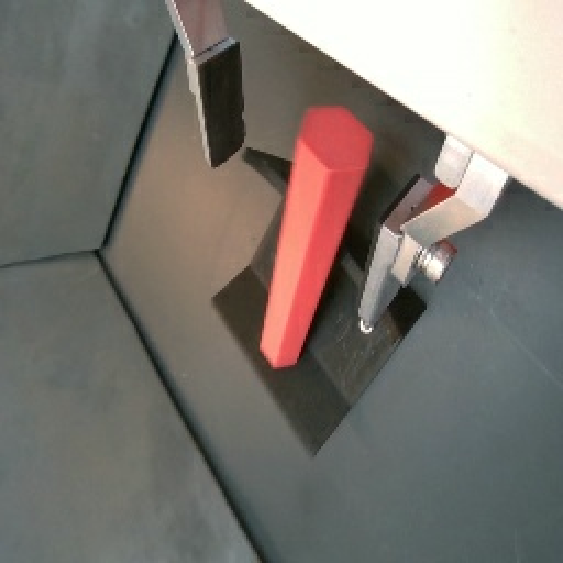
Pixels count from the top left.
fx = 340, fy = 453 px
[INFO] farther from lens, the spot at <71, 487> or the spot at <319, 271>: the spot at <71, 487>
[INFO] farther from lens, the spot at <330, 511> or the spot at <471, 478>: the spot at <330, 511>
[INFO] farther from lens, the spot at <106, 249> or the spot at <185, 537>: the spot at <106, 249>
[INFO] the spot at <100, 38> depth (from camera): 317 mm
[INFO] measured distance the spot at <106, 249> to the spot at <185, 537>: 259 mm
